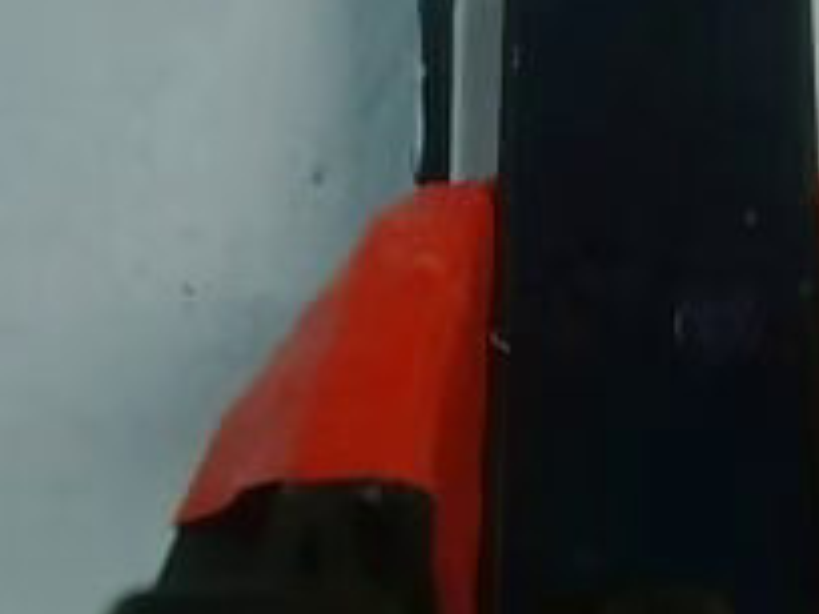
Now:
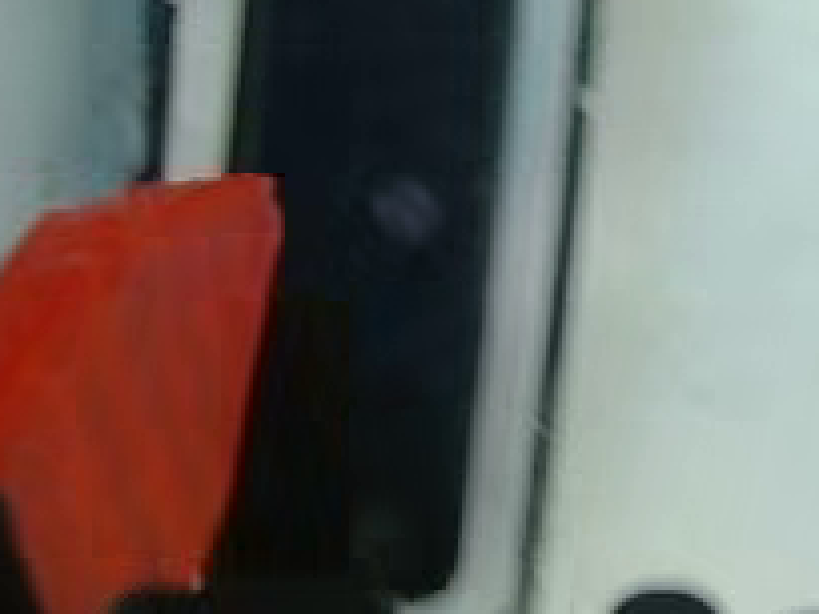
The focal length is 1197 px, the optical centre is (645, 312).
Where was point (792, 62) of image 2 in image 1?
out of view
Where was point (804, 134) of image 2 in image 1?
out of view
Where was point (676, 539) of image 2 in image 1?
out of view
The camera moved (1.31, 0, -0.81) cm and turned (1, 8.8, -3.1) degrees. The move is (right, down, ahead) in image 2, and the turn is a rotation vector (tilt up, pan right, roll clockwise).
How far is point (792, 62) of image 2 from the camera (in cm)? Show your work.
Same point in image 1: out of view, so can't triangulate
Depth by eye ≈ 17.0 cm
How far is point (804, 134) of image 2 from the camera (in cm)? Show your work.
Same point in image 1: out of view, so can't triangulate
Depth by eye ≈ 17.2 cm
